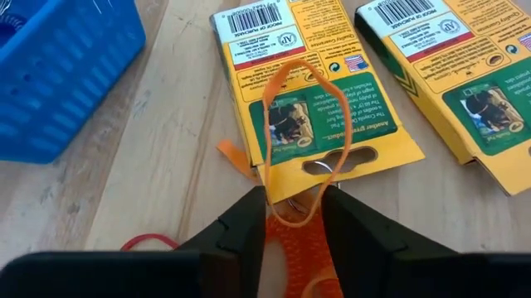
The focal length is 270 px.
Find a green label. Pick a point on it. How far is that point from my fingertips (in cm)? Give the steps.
Where the fingertips would meet: pixel (293, 195), depth ≈ 10.9 cm
Green label: pixel (489, 103), depth ≈ 11.8 cm
Ahead = object depth − fingertip depth = 11.8 − 10.9 = 0.9 cm
Right of the fingertips ≈ 8.9 cm
Down from the fingertips ≈ -3.9 cm
Total distance = √(ahead² + right² + down²) = √(0.9² + 8.9² + (-3.9)²) = 9.8 cm
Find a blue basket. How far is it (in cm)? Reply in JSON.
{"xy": [70, 50], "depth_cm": 11.3}
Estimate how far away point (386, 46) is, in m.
0.136
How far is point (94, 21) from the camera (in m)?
0.117
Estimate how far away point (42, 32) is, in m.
0.098
